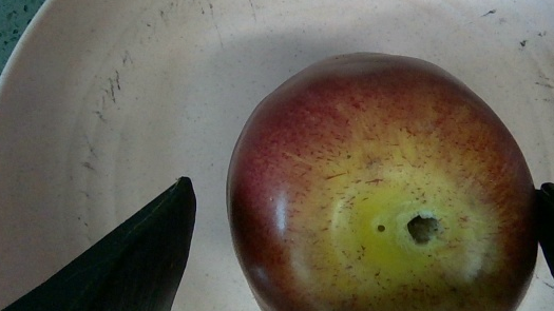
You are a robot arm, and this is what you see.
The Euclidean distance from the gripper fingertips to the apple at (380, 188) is 0.020 m.
